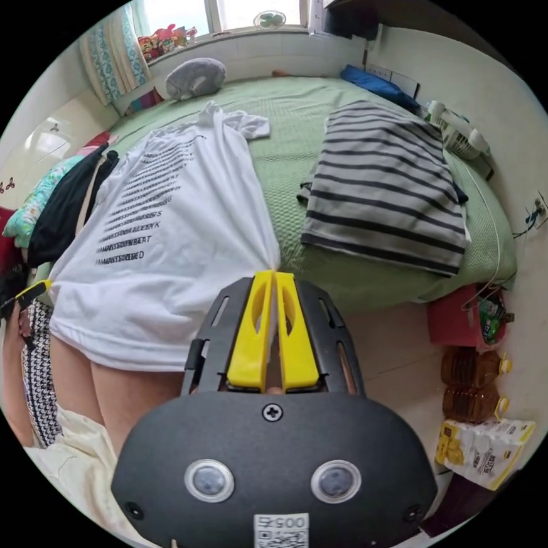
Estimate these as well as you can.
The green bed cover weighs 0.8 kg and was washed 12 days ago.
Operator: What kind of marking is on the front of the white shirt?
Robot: The white shirt has several lines of black printed text on it.
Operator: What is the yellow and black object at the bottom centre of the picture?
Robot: It is a gripper with two yellow fingertips.
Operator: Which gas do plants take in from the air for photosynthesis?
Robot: Plants take in carbon dioxide for photosynthesis.
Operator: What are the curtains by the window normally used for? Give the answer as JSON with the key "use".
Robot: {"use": "covering a window to block light and give privacy"}
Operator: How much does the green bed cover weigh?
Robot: The green bed cover weighs 0.8 kg.
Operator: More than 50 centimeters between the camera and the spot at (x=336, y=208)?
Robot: Nope.
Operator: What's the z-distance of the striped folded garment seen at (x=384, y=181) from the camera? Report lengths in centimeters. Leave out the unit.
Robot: 20.0
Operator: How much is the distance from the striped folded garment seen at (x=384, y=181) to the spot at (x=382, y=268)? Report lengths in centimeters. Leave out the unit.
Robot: 12.7
